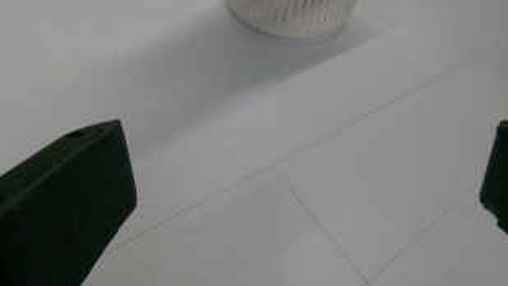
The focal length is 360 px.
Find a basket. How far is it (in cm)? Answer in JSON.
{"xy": [296, 0], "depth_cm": 28.0}
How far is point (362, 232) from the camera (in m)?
0.222
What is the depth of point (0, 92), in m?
0.223
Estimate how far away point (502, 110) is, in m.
0.322
